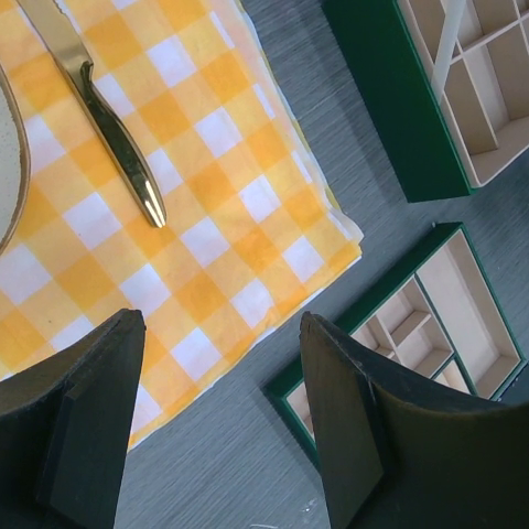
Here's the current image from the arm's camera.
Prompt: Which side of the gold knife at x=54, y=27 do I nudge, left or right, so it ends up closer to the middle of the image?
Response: Left

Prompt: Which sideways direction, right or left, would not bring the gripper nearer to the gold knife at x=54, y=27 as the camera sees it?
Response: Right

